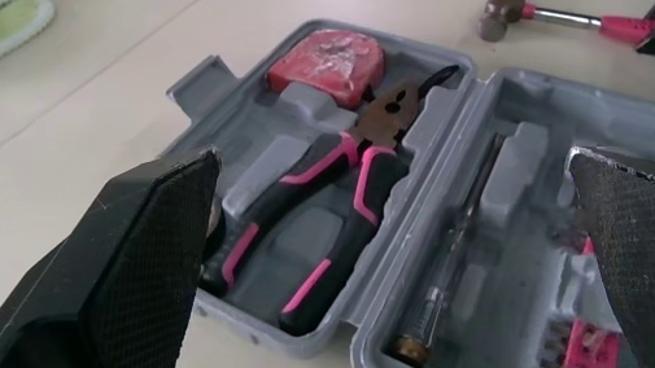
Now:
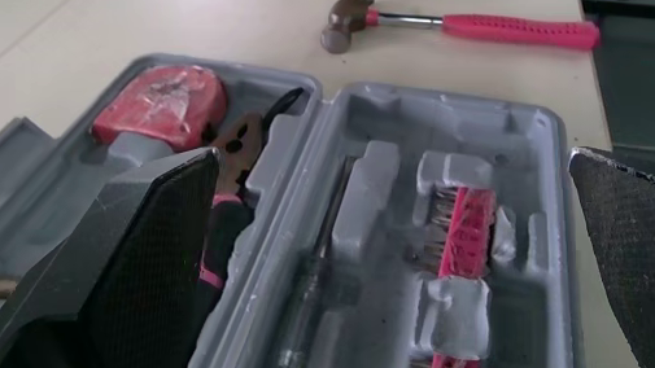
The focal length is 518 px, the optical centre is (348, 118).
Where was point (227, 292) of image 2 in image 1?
[383, 229]
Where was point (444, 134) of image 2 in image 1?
[592, 128]
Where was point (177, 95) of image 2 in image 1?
[343, 56]
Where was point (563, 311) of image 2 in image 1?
out of view
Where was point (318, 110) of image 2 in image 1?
[472, 87]
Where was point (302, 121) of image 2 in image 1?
[457, 94]
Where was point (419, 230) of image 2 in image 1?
[563, 210]
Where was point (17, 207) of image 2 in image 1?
[206, 130]
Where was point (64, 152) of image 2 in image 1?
[244, 91]
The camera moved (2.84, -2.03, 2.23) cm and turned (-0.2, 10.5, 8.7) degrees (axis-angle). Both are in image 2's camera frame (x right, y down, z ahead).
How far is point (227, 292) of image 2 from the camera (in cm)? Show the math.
Match in image 1: (383, 229)
Lens distortion: small
With the camera's turn undone = (383, 229) rotated by (0.2, -10.5, -8.7) degrees = (304, 228)
Shift in x = 304 - 227 = 77 px
Pixels from centre = 304 - 348 = -44 px
Depth = (focal length * move right - pixels from centre * move ahead) / shift = (518 * 2.84 - (-44) * 2.23) / 77 = (1471.12 - (-98.12)) / 77 = 1569.24 / 77 = 20.4 cm
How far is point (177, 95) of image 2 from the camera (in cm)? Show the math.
Match in image 1: (343, 56)
Lens distortion: small
With the camera's turn undone = (343, 56) rotated by (0.2, -10.5, -8.7) degrees = (237, 62)
Shift in x = 237 - 177 = 60 px
Pixels from centre = 237 - 348 = -111 px
Depth = (focal length * move right - pixels from centre * move ahead) / shift = (518 * 2.84 - (-111) * 2.23) / 60 = (1471.12 - (-247.53)) / 60 = 1718.65 / 60 = 28.6 cm
